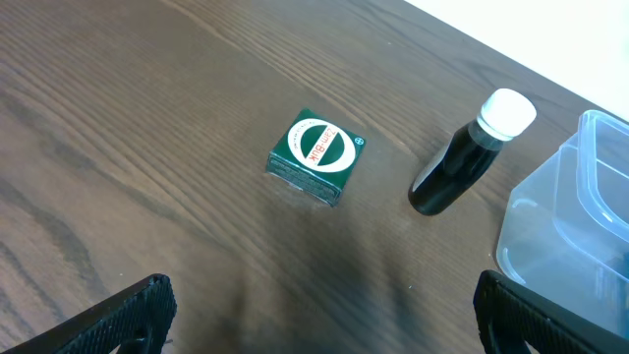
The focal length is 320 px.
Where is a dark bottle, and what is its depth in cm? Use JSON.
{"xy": [459, 163], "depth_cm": 23.3}
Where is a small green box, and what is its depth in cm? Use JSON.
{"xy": [315, 152], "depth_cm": 25.1}
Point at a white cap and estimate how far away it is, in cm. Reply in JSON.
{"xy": [507, 114], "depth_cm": 20.2}
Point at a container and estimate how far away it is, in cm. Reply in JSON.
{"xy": [562, 252], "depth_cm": 22.4}
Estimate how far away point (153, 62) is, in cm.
30.1
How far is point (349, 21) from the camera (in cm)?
45.4
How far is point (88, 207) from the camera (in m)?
0.207
